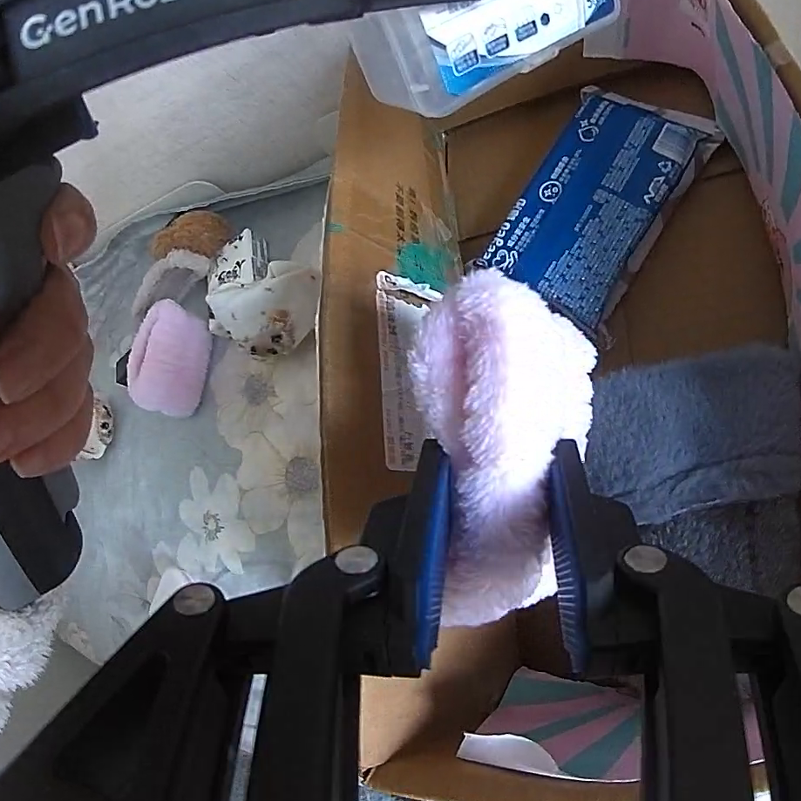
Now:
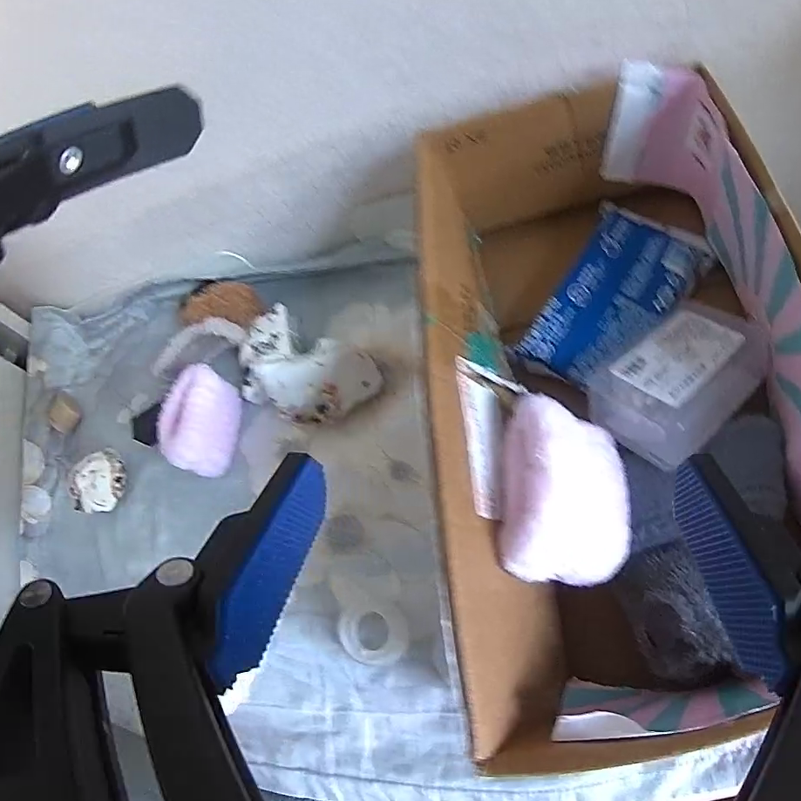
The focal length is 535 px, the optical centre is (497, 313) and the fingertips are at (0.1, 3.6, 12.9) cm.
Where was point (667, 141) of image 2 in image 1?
[656, 7]
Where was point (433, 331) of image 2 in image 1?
[339, 242]
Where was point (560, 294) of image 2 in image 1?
[528, 192]
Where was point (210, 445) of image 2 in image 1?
[176, 383]
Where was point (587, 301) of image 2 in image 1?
[559, 197]
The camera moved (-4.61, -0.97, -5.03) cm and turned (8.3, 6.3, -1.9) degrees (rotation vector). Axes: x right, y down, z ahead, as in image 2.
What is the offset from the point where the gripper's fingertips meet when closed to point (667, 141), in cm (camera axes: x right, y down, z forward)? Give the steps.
Same point in image 1: (656, 7)
Lens distortion: too large to triangulate
Depth: about 29.6 cm
Right of the camera: about 10.1 cm
Down from the camera: about -10.2 cm
From the fingertips = (right, down, depth) - fingertips = (10.1, -10.2, 29.6) - (0.1, 3.6, 12.9) = (10.0, -13.8, 16.7) cm
If I closed now, would that point be between the fingertips? no
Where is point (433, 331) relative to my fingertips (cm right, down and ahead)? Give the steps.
Same point in image 1: (339, 242)
Lens distortion: small
With the camera's turn undone = (339, 242) rotated by (-8.3, -6.3, 1.9) degrees = (276, 312)
Shift in x = 276 - 433 = -157 px
Pixels from centre = 276 - 497 = -221 px
Depth = (focal length * move right - pixels from centre * move ahead) / shift = (535 * (-4.61) - (-221) * (-5.03)) / (-157) = (-2466.35 - 1111.63) / (-157) = -3577.98 / (-157) = 22.8 cm
Right of the camera = (x - centre x) * depth / focal length = (433 - 497) * 22.8 / 535 = -2.7 cm
Down from the camera = (y - centre y) * depth / focal length = (331 - 313) * 22.8 / 535 = 0.8 cm
From the fingertips = (right, down, depth) - fingertips = (-2.7, 0.8, 22.8) - (0.1, 3.6, 12.9) = (-2.8, -2.8, 9.9) cm
If I closed now, would that point be between the fingertips? no
